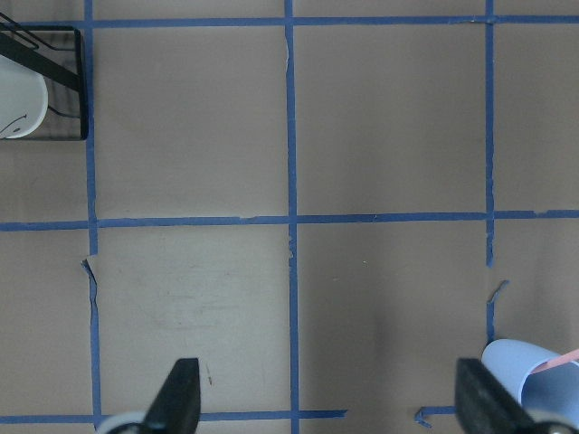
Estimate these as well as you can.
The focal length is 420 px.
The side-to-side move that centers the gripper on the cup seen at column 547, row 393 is 27.0 centimetres to the right.
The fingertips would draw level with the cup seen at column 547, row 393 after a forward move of 28.9 centimetres.
